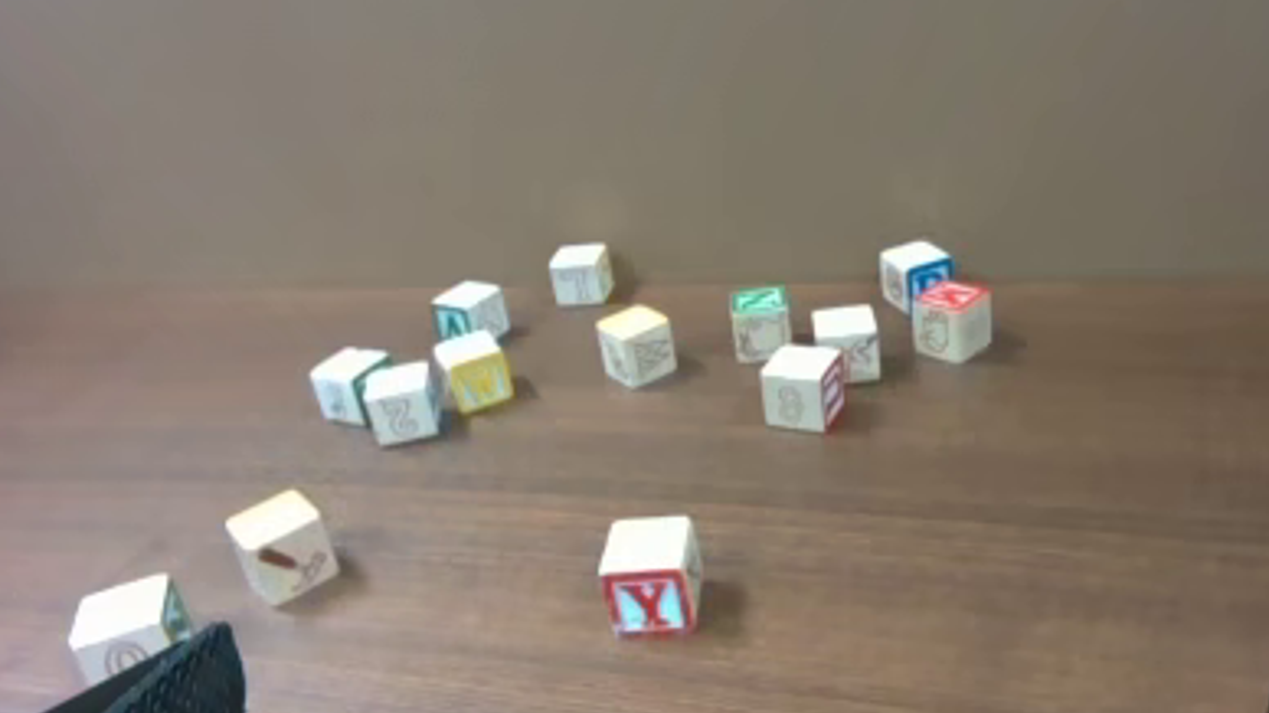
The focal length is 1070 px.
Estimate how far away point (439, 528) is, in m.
0.466
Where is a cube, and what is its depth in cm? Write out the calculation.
Pixel: (652, 547)
Edge pixels: (650, 518), (650, 636)
Span in pixels = 636 - 518 = 118 px
Actual span ~ 4.2 cm
Depth = focal length * actual span / span in pixels = 1070 * 4.2 / 118 = 38.1 cm
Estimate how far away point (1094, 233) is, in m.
0.604
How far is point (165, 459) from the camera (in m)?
0.555
